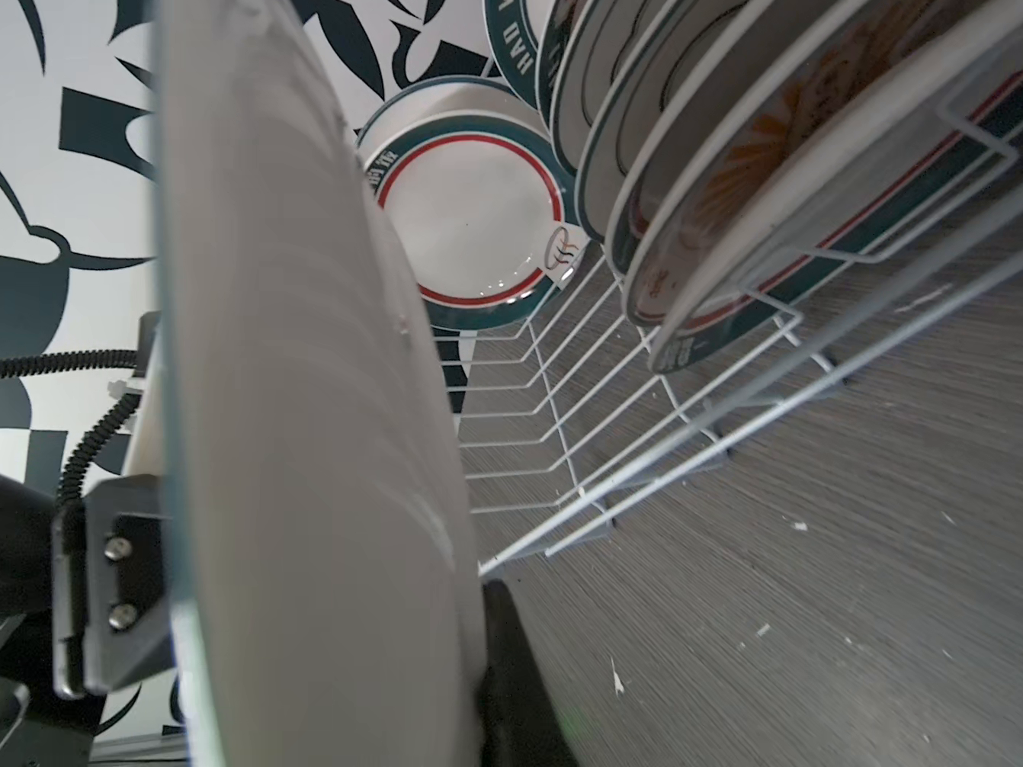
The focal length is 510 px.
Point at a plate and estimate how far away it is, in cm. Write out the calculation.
Location: (466, 178)
Opposite edges: (440, 115), (529, 312)
Size in pixels = √((529 − 440)² + (312 − 115)²) = 216 px
Actual size ≈ 17.9 cm
Depth = focal length × actual size ÷ size in pixels = 510 × 17.9 ÷ 216 = 42.3 cm
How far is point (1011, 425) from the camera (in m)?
0.193
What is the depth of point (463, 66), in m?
0.626
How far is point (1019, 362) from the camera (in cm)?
19.3
